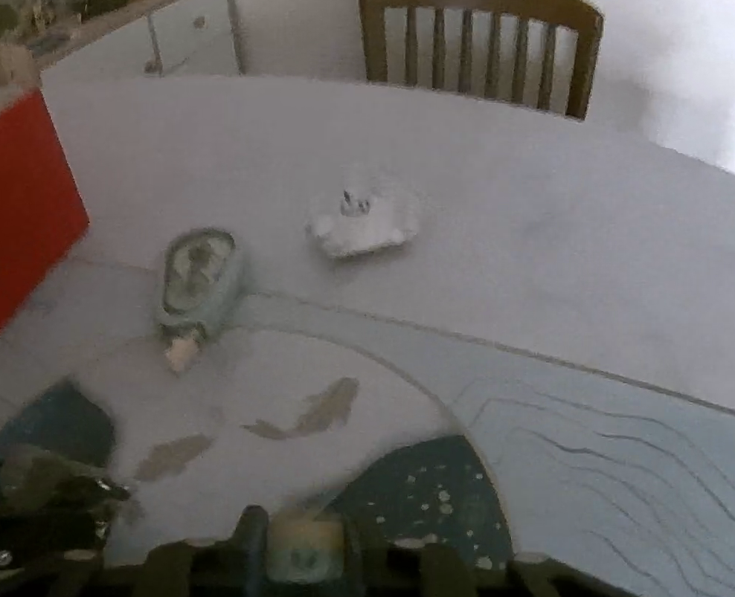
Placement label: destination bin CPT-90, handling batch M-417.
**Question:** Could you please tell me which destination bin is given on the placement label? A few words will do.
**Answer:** Bin CPT-90

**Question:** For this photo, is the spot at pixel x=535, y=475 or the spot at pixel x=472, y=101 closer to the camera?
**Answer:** the spot at pixel x=535, y=475

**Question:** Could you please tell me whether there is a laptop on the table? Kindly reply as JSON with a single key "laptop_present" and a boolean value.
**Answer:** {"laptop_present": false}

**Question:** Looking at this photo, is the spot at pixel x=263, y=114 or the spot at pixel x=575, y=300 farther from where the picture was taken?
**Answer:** the spot at pixel x=263, y=114

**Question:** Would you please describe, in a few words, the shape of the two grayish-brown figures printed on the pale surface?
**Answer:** Like swimming fish

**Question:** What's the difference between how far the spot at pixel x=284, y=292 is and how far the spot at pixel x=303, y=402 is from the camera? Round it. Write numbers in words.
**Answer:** five centimetres

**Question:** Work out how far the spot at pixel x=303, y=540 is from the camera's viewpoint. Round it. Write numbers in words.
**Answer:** twelve centimetres

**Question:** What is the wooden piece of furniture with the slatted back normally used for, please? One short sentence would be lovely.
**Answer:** It is normally used for sitting on.

